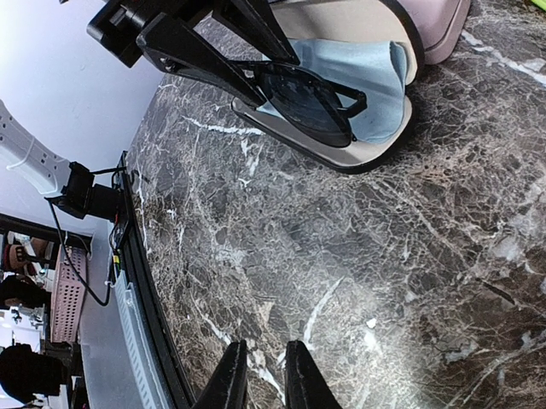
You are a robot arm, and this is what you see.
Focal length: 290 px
How far away does the point at (73, 20) sit from the point where this was shot? Report lengths in metres. Number only. Answer: 0.461
Is the point at (295, 370) more in the foreground than the point at (271, 28)? Reply YES or NO. Answer: YES
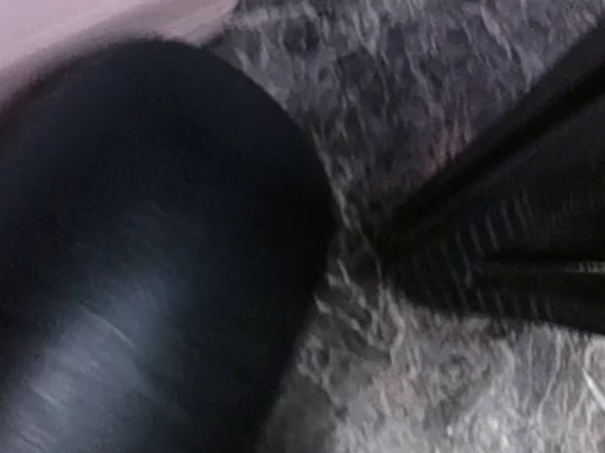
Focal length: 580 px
How far away does the point at (179, 281) sit from the point where this was shot? Report lengths in metres. Number only. Answer: 0.084
Is the point at (524, 392) more in the foreground than the point at (31, 267)? Reply YES or NO. Answer: NO
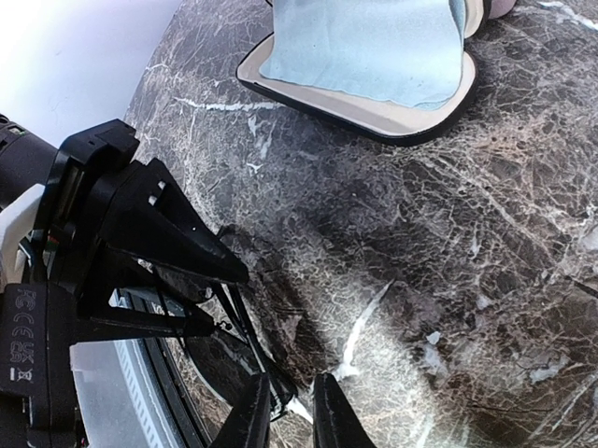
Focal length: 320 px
How far away does the point at (275, 305) sit from the point where this was shot? Report lengths in metres. Number only. Answer: 0.179
Is the point at (268, 366) more in the foreground than the point at (427, 221)? Reply YES or NO. Answer: NO
